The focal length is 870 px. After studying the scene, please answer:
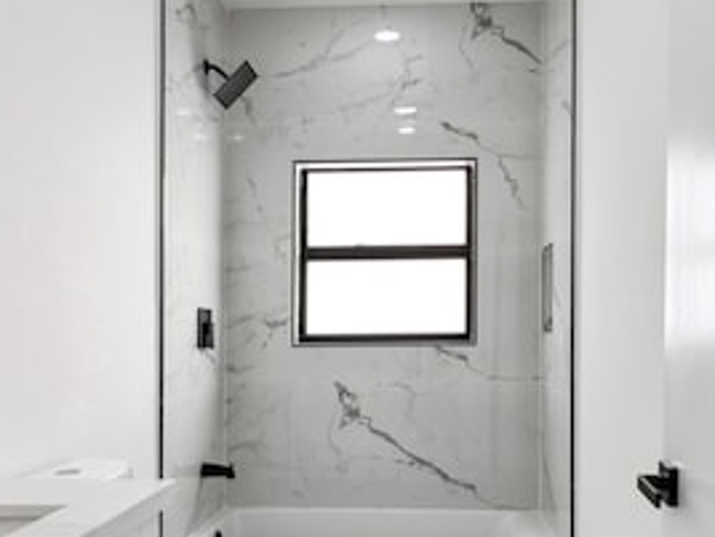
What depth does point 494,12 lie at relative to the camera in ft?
13.2

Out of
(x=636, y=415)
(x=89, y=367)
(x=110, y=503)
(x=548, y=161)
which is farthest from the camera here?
(x=548, y=161)

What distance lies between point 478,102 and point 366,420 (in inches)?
60.3

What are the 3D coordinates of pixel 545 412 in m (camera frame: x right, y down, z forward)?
(0.82, 0.63, 3.70)

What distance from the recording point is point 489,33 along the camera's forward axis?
4007 millimetres

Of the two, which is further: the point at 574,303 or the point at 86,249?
the point at 574,303

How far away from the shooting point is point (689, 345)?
1211 mm

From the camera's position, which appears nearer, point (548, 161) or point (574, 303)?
point (574, 303)

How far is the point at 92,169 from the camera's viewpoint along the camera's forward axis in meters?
2.63

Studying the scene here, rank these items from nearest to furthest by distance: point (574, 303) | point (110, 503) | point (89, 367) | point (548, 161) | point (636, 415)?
point (110, 503), point (636, 415), point (89, 367), point (574, 303), point (548, 161)

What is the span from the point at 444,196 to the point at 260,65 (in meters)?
1.04

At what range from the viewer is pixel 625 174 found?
7.35 ft

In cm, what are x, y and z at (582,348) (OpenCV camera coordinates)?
(76, 27, 286)

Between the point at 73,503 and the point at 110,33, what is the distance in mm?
1952

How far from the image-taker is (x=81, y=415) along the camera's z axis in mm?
2472

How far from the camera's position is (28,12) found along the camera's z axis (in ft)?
7.33

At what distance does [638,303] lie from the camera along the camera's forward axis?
2035 millimetres

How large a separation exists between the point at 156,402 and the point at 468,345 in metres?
1.49

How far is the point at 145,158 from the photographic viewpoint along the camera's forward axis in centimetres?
308

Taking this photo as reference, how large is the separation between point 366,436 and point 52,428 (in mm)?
1862

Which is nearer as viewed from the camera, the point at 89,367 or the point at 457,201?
the point at 89,367

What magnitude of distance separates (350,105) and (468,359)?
1.28m

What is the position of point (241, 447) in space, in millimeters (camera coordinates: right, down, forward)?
(-532, 833, 3969)
